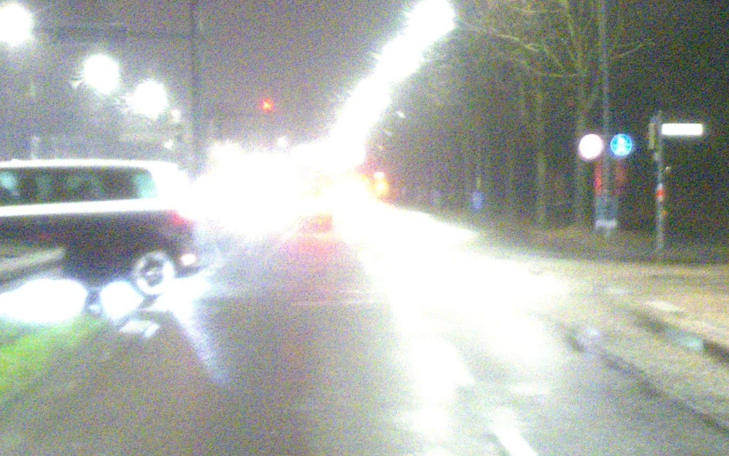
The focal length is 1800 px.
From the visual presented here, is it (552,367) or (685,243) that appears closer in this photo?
(552,367)

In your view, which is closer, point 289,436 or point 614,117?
point 289,436

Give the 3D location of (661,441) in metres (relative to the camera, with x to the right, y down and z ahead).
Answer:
(1.85, 1.32, 11.26)

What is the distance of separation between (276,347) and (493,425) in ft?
19.1

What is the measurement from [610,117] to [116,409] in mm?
41413

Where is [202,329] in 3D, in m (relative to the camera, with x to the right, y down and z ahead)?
(-1.77, 1.11, 19.67)

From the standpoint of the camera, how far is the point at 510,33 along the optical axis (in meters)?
57.2

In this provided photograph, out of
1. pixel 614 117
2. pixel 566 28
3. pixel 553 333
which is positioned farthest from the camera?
pixel 566 28

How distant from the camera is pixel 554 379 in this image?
14.8 m

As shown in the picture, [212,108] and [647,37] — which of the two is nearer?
[212,108]

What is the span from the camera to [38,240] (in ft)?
62.2

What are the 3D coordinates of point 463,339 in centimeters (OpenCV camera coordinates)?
(102, 113, 1844)

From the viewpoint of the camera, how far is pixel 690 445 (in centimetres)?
1110

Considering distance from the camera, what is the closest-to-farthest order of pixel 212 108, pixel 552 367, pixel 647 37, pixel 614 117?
pixel 552 367, pixel 212 108, pixel 614 117, pixel 647 37

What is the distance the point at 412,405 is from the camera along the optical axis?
13.2 m

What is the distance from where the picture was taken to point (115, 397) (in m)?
13.3

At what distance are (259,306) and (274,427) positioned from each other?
34.7ft

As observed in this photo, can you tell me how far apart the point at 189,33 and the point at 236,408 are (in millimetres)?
33503

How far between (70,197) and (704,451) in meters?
13.9

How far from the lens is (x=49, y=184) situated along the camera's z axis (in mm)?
23323

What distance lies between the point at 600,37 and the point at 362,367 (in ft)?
126

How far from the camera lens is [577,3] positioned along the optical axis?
5764 centimetres

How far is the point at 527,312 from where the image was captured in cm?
2242
